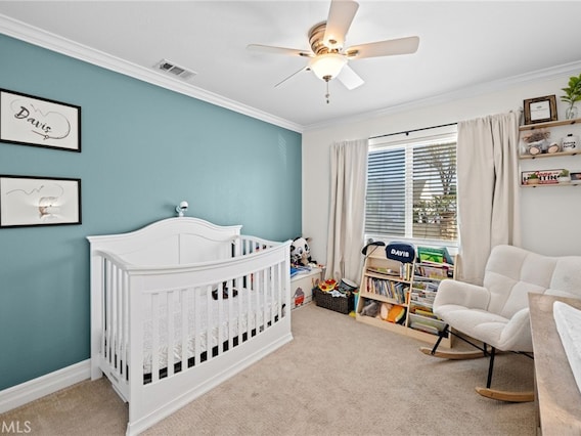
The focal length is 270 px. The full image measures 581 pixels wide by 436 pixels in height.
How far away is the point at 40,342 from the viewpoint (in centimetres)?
180

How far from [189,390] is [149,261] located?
1.07 m

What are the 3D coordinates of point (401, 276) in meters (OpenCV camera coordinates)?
(1.19, 0.64, 3.02)

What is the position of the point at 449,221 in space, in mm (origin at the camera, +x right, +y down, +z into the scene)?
(1703, 38, 3025)

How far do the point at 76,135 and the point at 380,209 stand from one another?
3166 millimetres

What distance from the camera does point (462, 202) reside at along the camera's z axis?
2.84 m

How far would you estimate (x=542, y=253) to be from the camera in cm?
253

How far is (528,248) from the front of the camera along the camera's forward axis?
2.58 meters

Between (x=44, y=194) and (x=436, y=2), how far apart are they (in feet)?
9.05

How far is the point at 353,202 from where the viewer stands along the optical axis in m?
3.60

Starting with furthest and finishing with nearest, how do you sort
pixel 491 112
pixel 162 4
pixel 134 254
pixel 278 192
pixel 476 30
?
pixel 278 192 → pixel 491 112 → pixel 134 254 → pixel 476 30 → pixel 162 4

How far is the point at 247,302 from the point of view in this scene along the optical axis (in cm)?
230

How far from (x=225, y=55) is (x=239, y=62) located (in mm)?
142

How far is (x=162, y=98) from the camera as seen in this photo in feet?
8.04

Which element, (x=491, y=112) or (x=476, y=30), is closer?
(x=476, y=30)

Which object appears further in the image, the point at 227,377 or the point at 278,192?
the point at 278,192

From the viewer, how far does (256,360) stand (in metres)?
2.26

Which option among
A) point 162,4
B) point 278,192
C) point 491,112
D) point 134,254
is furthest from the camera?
point 278,192

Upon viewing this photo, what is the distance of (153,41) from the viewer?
1.90 metres

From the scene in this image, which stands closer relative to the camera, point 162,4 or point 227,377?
point 162,4

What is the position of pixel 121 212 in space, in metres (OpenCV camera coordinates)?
(-1.40, -0.05, 2.19)

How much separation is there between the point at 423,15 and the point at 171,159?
7.27 feet

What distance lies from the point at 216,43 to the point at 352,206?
2.40 m
